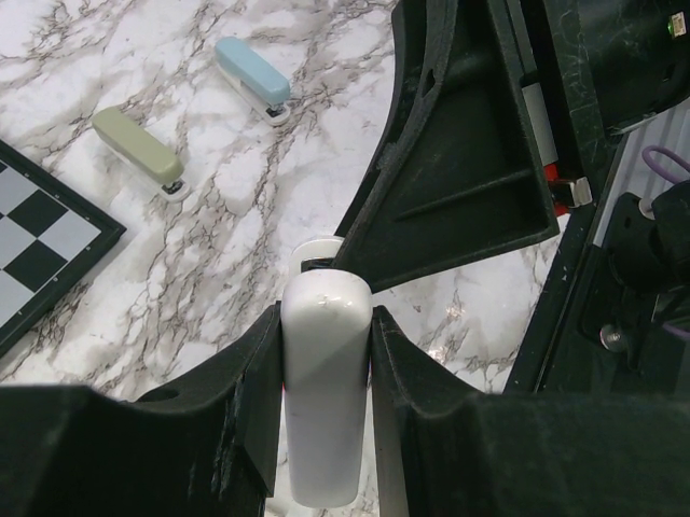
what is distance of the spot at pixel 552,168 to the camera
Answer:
14.8 centimeters
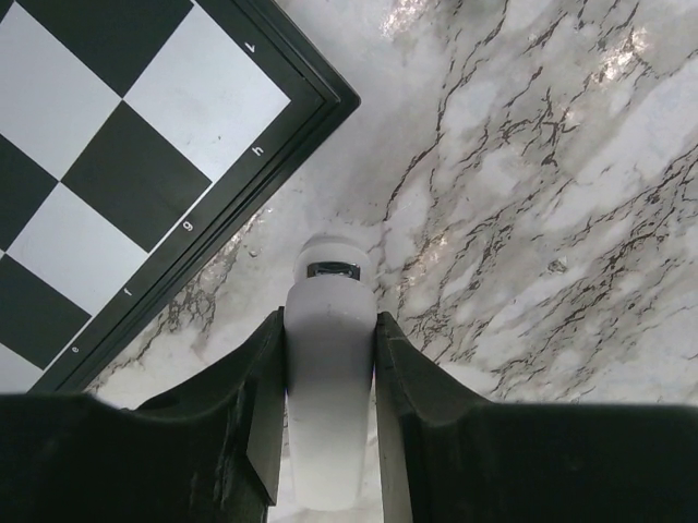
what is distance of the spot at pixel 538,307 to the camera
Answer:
17.5 centimeters
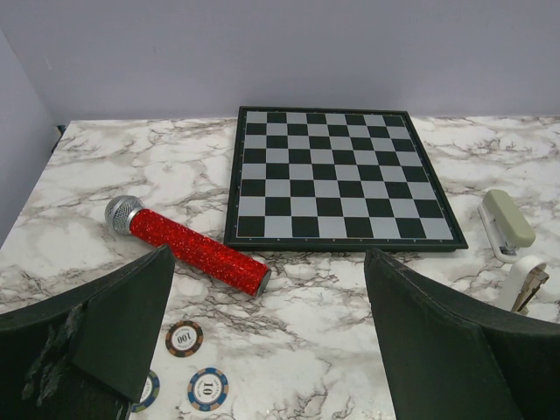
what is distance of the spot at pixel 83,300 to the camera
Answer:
8.8 centimeters
